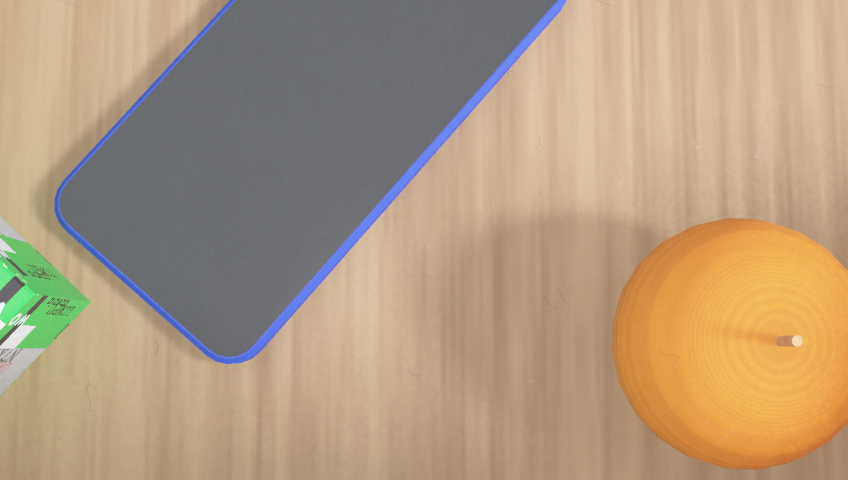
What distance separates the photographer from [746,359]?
0.754 feet

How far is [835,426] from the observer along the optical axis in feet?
0.783

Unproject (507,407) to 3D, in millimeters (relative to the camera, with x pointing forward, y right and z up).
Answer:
(287, 24, -49)

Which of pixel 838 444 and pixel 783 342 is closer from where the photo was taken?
pixel 783 342

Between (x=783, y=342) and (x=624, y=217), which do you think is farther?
(x=624, y=217)

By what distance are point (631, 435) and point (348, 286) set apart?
0.093 metres

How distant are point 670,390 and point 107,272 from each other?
0.536 ft

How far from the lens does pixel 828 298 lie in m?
0.234

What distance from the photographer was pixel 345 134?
0.287 meters

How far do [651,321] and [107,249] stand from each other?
0.153 metres

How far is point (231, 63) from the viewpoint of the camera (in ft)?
0.947

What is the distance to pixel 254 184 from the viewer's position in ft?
0.934

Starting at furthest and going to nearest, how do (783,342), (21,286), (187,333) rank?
(187,333) > (21,286) > (783,342)

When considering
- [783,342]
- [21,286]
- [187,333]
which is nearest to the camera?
[783,342]

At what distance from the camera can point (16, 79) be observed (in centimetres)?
29.6

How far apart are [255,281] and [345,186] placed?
0.123 feet

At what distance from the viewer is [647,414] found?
25.0 centimetres

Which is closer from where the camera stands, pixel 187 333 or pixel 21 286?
pixel 21 286

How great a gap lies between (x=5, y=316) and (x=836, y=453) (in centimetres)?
23.2

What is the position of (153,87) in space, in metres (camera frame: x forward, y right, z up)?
(0.288, -0.079, 0.045)

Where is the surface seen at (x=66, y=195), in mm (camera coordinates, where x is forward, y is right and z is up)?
(284, -103, 13)

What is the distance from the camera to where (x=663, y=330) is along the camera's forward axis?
0.785 feet

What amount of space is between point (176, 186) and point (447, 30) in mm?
91
